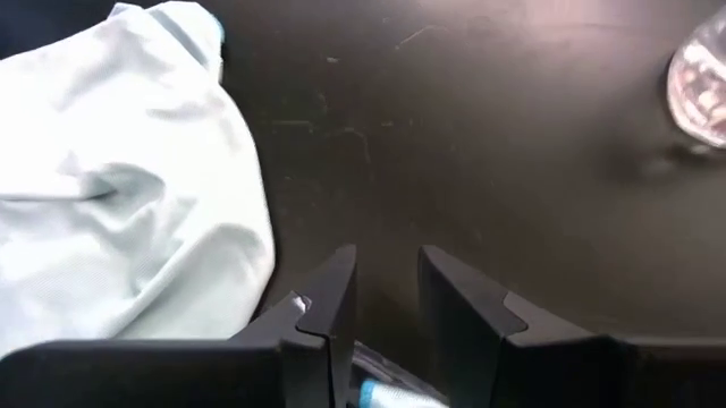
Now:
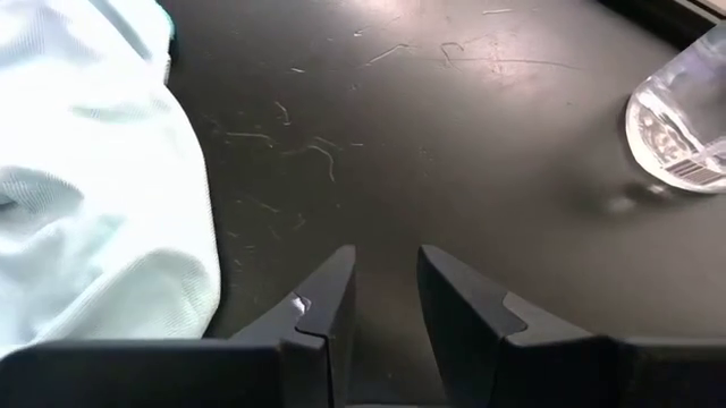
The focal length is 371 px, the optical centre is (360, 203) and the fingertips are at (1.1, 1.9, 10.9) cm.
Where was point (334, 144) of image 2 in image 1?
[366, 125]
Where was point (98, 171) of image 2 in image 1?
[174, 162]
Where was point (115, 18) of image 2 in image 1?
[178, 33]
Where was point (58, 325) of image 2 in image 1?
[153, 285]
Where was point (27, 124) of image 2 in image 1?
[119, 128]
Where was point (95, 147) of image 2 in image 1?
[170, 143]
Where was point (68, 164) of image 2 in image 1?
[152, 158]
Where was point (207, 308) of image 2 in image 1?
[264, 272]
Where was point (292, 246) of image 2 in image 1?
[332, 217]
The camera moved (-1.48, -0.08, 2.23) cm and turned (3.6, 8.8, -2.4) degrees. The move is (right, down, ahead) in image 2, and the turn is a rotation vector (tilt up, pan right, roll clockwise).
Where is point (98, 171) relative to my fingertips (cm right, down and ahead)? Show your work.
In image 1: (174, 162)
Lens distortion: small
Without the rotation = (174, 162) rotated by (-3.6, -8.8, 2.4) degrees = (99, 173)
Parallax in y = 173 - 171 = 2 px, too small to triangulate
Depth ≈ 16.6 cm
Right of the camera ≈ -11.9 cm
Down from the camera ≈ -1.5 cm
From the fingertips = (right, down, depth) - fingertips = (-11.9, -1.5, 16.6) - (1.1, 1.9, 10.9) = (-13.0, -3.4, 5.7) cm
Between the fingers? no
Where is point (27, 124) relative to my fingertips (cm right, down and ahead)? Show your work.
In image 1: (119, 128)
Lens distortion: small
Without the rotation = (119, 128) rotated by (-3.6, -8.8, 2.4) degrees = (36, 132)
Parallax in x = 36 - 27 = 9 px, too small to triangulate
Depth ≈ 16.9 cm
Right of the camera ≈ -15.4 cm
Down from the camera ≈ -3.7 cm
From the fingertips = (right, down, depth) - fingertips = (-15.4, -3.7, 16.9) - (1.1, 1.9, 10.9) = (-16.5, -5.6, 6.0) cm
Between the fingers? no
